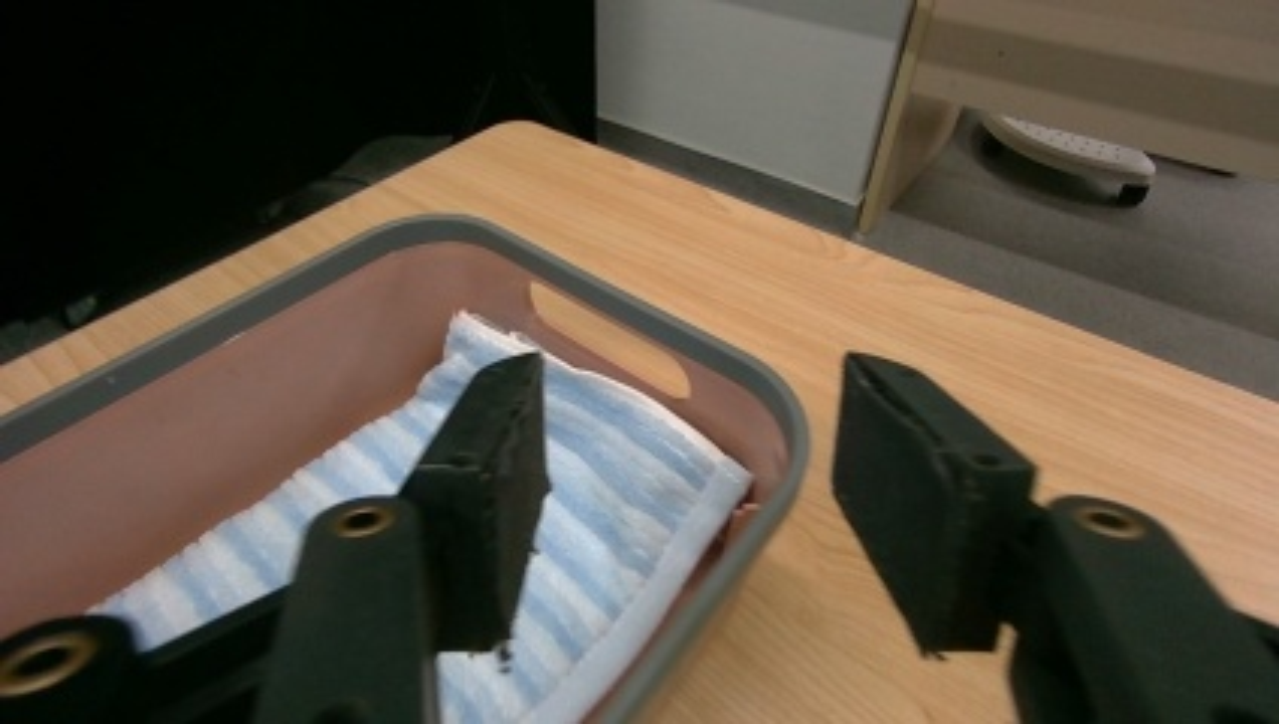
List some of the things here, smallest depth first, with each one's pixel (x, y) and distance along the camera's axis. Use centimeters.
brown plastic bin: [110, 475], 21.8 cm
blue striped towel: [637, 496], 23.3 cm

